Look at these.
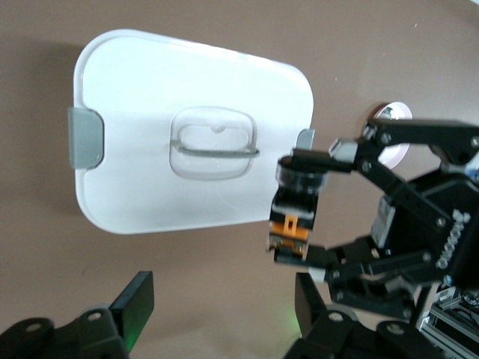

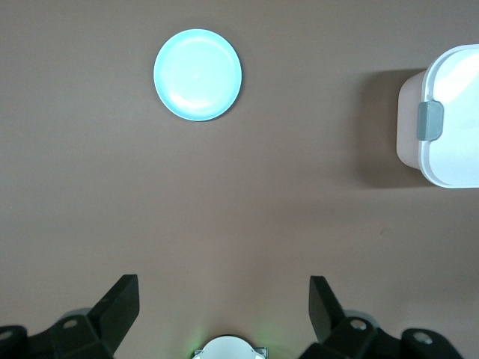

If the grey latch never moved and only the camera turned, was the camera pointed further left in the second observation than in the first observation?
yes
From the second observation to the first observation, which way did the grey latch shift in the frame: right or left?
left
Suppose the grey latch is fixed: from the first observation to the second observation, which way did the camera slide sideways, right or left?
left
